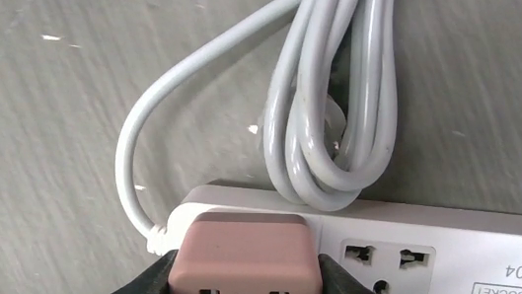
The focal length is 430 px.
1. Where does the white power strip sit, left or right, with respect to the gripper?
Right
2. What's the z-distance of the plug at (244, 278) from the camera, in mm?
Around 113 mm
